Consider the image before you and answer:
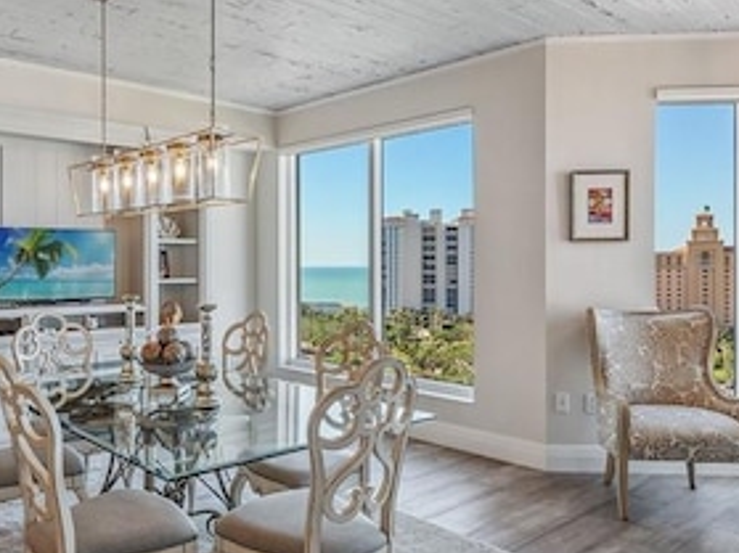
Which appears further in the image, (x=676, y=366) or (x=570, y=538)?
(x=676, y=366)

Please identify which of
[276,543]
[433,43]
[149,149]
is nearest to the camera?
[276,543]

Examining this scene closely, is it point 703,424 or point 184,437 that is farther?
point 703,424

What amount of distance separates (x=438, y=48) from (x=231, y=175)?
227 cm

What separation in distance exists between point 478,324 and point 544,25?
1.87 m

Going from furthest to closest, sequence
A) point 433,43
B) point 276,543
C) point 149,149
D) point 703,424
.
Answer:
point 433,43 > point 703,424 > point 149,149 > point 276,543

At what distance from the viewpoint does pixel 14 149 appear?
458cm

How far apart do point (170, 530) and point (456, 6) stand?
2.91 meters

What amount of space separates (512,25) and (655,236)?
5.03ft

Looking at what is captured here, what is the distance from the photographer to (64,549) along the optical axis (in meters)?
1.93

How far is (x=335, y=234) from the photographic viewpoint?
5.79m

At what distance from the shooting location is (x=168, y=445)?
2378mm

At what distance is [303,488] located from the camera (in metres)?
2.67

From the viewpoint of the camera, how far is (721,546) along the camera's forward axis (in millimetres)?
3342

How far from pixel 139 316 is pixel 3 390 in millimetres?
2875

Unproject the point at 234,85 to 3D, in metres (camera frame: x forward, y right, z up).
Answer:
(5.15, -1.04, 1.43)

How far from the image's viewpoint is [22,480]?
2.06 m

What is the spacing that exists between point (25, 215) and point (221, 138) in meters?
2.63

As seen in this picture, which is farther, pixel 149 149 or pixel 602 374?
pixel 602 374

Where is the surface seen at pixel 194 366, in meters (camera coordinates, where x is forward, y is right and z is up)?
(3.37, -0.87, -0.44)

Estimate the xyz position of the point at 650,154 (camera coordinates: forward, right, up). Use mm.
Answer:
(4404, 1629, 733)

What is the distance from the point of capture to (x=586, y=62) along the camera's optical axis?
4349mm

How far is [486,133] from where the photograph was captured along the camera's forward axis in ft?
15.3
